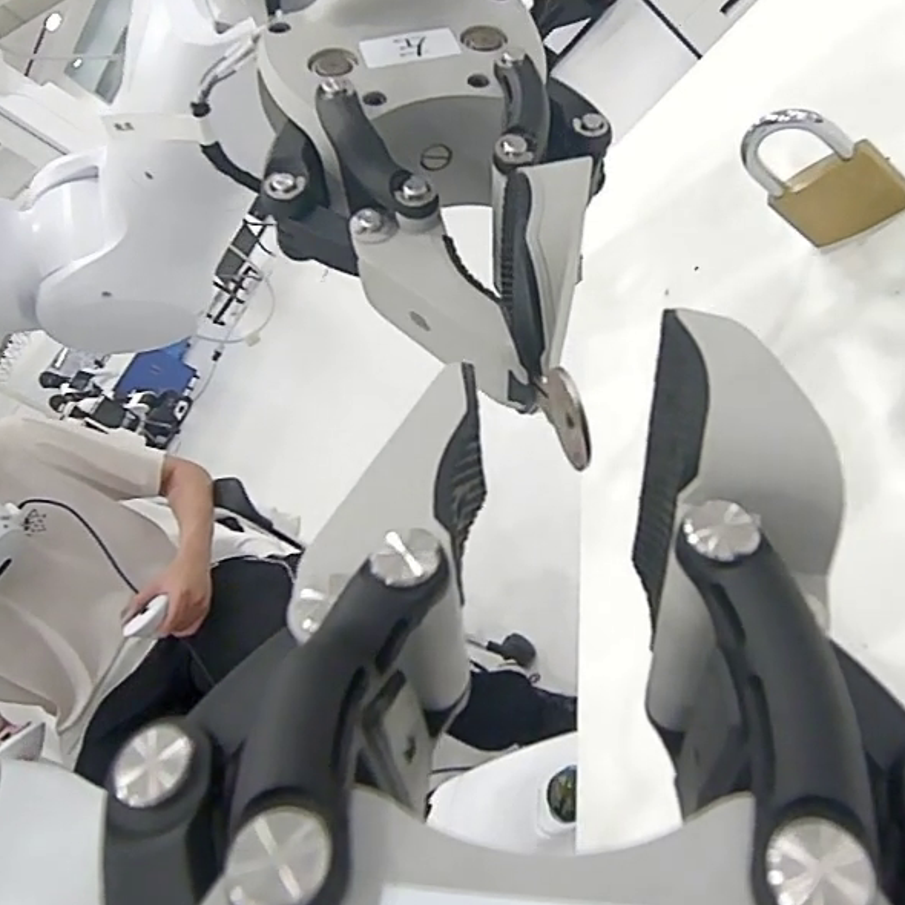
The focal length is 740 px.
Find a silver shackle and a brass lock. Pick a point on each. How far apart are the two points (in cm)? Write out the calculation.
Silver shackle: at (767, 126), depth ≈ 26.6 cm
Brass lock: at (850, 194), depth ≈ 27.4 cm
Gap in the image plane ≈ 4.1 cm
Depth gap = 27.4 − 26.6 = 0.8 cm
Distance = √(gap in the image plane² + depth gap²) = √(4.1² + 0.8²) = 4.2 cm
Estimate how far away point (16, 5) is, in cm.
485.4
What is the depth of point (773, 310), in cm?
30.7
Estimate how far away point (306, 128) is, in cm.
17.3
